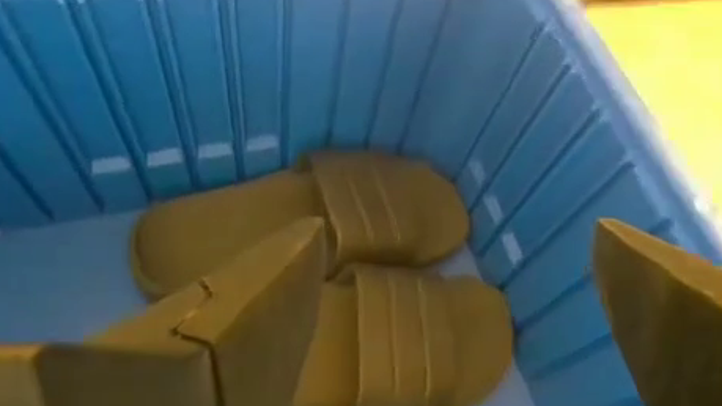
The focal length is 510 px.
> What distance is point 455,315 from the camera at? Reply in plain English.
Maybe 333 mm.
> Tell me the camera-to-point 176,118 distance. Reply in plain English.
Roughly 315 mm from the viewpoint.
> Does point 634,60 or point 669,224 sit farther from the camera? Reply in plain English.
point 634,60
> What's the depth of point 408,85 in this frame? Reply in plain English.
Depth: 341 mm.
